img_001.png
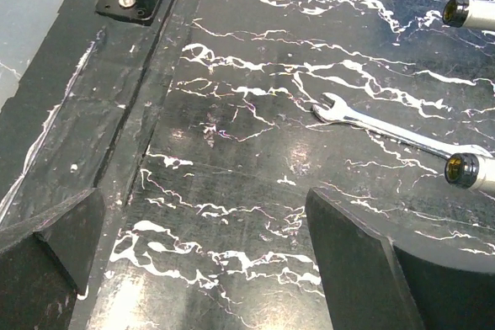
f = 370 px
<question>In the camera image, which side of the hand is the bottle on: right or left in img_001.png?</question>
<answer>right</answer>
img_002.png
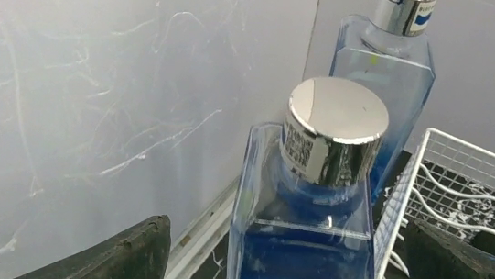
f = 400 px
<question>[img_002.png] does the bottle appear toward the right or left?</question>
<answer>right</answer>
